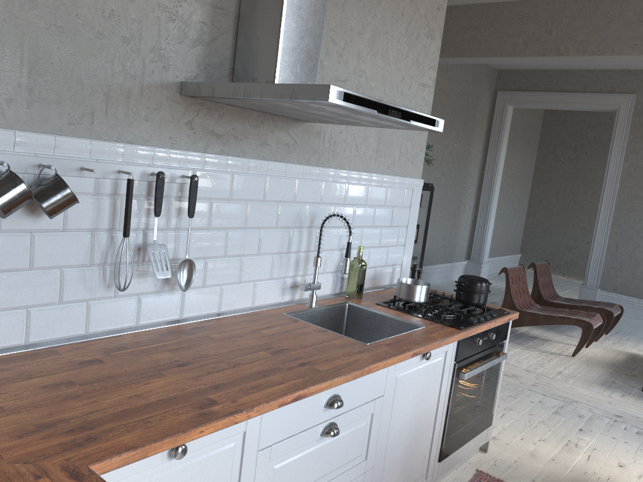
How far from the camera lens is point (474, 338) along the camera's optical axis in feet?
8.88

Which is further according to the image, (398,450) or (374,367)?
(398,450)

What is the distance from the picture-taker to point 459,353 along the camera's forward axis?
2.60 m

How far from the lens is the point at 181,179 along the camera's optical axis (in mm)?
2093

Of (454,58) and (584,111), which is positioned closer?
(454,58)

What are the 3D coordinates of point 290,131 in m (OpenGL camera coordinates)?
(-0.14, 0.50, -2.55)

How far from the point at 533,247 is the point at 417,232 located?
5.18 m

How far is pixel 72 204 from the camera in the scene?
1699mm

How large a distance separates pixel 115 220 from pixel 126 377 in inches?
22.3

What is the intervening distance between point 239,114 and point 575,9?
158 inches

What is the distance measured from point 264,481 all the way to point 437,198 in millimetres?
6514

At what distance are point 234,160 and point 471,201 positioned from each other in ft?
22.8

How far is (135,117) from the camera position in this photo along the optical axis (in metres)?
1.97

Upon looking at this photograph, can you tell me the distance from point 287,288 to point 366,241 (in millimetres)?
637

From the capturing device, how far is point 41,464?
1.17 m

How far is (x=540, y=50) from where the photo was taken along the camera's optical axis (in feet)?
16.8

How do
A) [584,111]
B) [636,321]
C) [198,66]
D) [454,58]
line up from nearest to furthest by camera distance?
[198,66] → [454,58] → [636,321] → [584,111]

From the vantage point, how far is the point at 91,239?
1885mm

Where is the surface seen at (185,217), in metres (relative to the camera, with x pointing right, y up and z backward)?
(-0.52, 0.09, -2.15)

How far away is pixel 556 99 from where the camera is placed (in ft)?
26.0

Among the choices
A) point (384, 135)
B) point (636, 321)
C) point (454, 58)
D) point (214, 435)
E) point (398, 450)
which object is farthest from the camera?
point (636, 321)

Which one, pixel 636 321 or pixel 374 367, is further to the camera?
pixel 636 321

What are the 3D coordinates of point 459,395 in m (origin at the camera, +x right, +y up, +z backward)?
(0.67, -0.75, -2.69)
